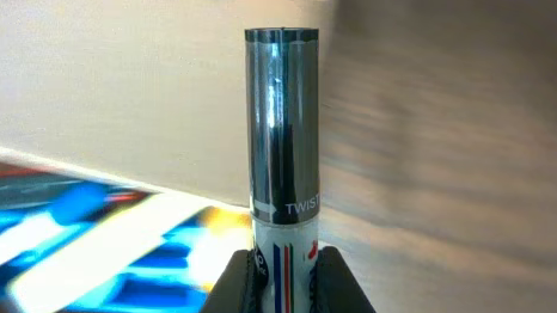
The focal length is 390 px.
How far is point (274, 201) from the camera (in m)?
0.08
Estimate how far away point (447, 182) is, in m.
0.23
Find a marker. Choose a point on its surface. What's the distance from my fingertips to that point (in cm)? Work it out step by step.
Where the fingertips would meet: at (289, 278), depth ≈ 9.5 cm
Marker: at (282, 48), depth ≈ 7.0 cm
Forward = object depth − fingertip depth = 7.0 − 9.5 = -2.5 cm
Right of the fingertips ≈ -0.1 cm
Down from the fingertips ≈ -5.0 cm
Total distance = √(forward² + right² + down²) = √((-2.5)² + (-0.1)² + (-5.0)²) = 5.6 cm
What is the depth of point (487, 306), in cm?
23.5
